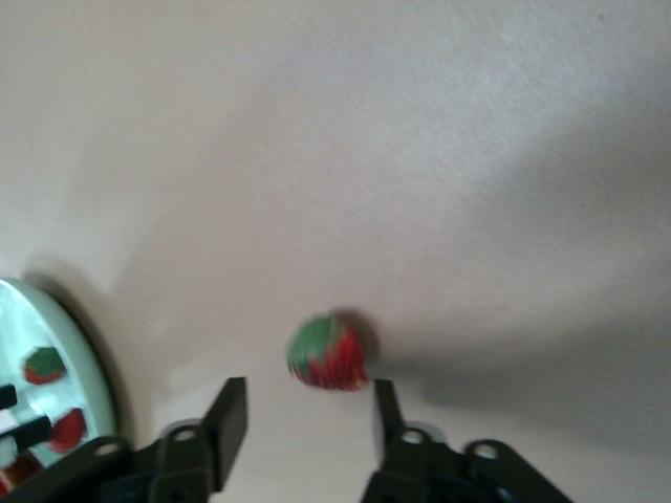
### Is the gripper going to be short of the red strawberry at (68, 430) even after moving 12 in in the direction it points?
No.

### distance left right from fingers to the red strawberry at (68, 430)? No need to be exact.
Left 9 in.

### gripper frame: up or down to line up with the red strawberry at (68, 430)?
Down.

